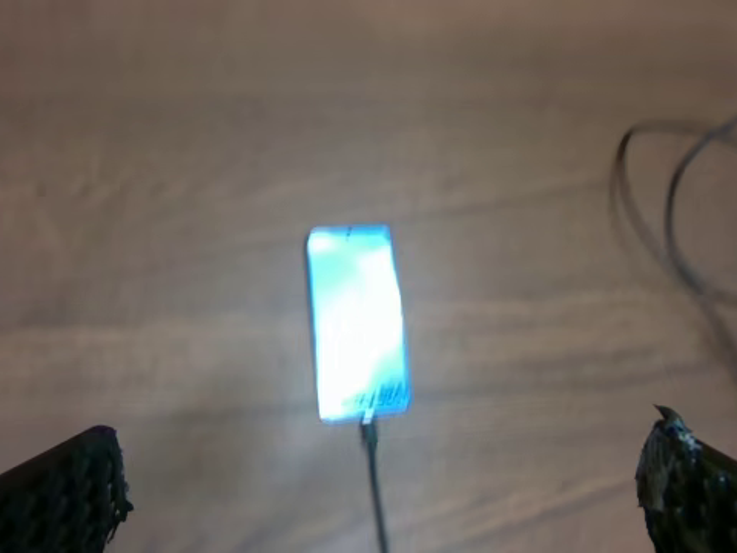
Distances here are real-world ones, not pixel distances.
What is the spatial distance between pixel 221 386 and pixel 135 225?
15.3 cm

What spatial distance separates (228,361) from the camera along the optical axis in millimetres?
400

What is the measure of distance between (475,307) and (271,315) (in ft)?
0.594

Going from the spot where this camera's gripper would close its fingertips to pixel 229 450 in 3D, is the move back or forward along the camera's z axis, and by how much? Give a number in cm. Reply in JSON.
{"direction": "forward", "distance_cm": 28.8}

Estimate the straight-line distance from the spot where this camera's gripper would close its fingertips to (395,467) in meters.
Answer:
0.332

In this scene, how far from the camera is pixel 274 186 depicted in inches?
17.56

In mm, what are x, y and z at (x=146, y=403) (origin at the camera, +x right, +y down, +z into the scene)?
(-171, 97, 381)

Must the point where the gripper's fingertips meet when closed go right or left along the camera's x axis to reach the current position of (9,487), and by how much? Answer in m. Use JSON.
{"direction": "left", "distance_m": 0.048}

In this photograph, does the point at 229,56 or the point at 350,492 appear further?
the point at 229,56

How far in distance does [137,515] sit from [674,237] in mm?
552

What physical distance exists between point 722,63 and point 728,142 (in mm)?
107

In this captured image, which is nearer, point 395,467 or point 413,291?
point 395,467

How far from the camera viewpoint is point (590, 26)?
1.862 ft

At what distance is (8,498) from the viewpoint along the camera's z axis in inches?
2.56

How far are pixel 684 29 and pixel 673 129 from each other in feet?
0.480

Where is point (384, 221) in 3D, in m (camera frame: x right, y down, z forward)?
(0.014, -0.050, 0.457)

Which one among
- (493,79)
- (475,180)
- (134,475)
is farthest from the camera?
(493,79)

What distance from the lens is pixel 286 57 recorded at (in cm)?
48.3

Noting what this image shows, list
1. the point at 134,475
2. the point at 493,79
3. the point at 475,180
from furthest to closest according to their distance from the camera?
the point at 493,79 → the point at 475,180 → the point at 134,475

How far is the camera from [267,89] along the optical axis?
0.470 metres

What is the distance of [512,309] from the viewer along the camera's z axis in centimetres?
45.8

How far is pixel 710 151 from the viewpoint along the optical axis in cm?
55.3

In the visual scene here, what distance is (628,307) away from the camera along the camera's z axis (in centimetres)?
48.1

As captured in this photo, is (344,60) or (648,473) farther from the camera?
(344,60)

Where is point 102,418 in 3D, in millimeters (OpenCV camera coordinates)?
(-201, 107, 372)

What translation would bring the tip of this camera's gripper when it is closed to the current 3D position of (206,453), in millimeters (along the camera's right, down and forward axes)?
(-123, 102, 284)

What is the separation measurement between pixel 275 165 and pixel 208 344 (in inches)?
6.69
